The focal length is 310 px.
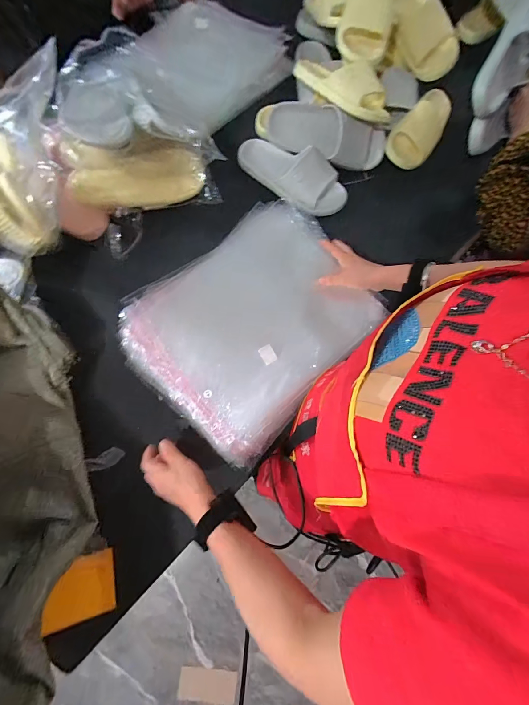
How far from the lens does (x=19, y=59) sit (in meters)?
1.03

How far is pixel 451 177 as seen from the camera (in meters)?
0.72

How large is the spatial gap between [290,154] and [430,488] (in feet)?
2.45

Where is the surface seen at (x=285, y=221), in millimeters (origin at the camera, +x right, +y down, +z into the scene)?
(40, -254, 603)

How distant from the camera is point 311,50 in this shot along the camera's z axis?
0.81 meters

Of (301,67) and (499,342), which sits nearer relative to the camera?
(499,342)

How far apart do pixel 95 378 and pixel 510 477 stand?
646 mm

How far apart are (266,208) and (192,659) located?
1568mm

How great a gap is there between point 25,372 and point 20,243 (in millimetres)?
222

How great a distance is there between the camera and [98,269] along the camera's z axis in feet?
2.16

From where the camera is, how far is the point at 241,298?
1.912 ft

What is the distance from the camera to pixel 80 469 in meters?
0.52

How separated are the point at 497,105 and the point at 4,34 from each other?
141.5 centimetres

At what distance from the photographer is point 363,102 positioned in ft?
2.02

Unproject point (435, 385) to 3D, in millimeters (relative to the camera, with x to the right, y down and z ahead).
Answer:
(119, 23, 217)

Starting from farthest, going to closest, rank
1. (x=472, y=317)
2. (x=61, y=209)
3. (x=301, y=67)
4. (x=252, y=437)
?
(x=301, y=67) > (x=61, y=209) > (x=252, y=437) > (x=472, y=317)

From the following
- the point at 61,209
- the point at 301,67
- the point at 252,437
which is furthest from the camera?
the point at 301,67

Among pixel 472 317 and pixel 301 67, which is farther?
pixel 301 67

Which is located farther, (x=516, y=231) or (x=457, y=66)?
(x=457, y=66)

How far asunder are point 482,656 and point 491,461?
0.270ft

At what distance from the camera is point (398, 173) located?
2.387 feet

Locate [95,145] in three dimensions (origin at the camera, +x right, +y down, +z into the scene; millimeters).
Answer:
(-303, -373, 561)

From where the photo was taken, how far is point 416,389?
0.22 metres
